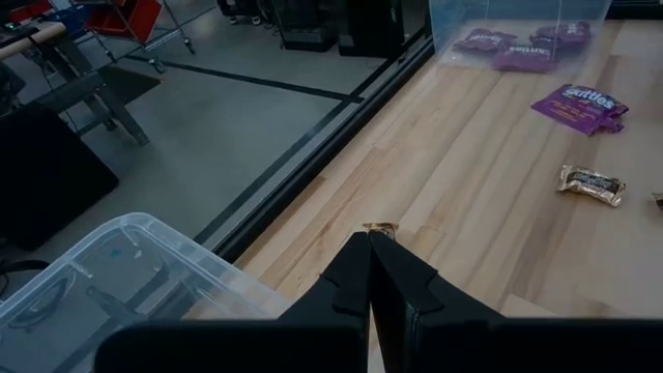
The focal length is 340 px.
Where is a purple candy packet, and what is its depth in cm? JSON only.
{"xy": [576, 105], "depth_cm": 39.8}
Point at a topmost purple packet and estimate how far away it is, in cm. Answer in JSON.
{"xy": [572, 32], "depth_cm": 42.6}
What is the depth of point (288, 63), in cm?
280.4
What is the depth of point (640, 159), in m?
0.34
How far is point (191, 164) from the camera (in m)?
2.09
